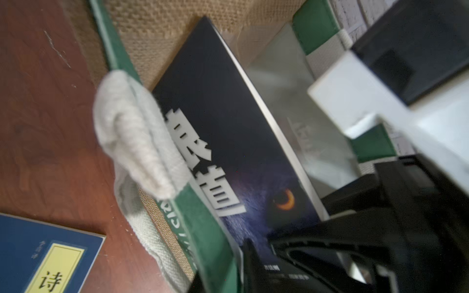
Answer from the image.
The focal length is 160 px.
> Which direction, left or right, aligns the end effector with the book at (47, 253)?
That's left.
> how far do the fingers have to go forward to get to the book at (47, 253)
52 millimeters or so.
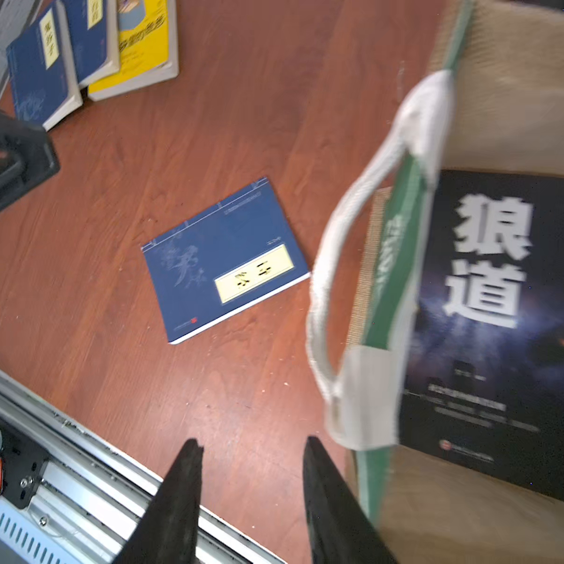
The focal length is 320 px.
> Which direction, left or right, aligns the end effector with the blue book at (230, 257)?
That's left.
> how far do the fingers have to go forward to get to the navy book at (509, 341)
127 millimeters or so.
